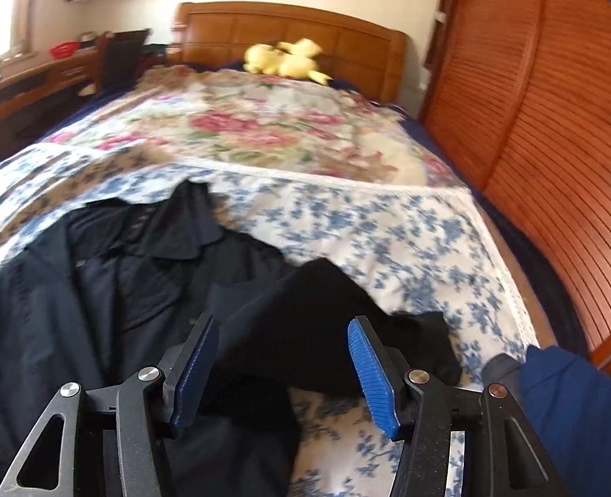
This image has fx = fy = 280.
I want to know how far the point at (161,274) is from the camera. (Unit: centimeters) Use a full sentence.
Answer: The camera sees the point at (161,274) at a depth of 32.0 cm.
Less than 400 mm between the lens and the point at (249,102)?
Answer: no
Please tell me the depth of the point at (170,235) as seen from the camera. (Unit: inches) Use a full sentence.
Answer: From the viewpoint of this photo, the point at (170,235) is 14.4 in away.
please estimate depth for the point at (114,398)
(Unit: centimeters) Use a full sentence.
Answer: The camera is separated from the point at (114,398) by 6.0 cm.
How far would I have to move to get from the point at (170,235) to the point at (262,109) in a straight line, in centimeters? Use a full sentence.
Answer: The straight-line distance between the point at (170,235) and the point at (262,109) is 86.0 cm.
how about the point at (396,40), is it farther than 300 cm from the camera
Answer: no
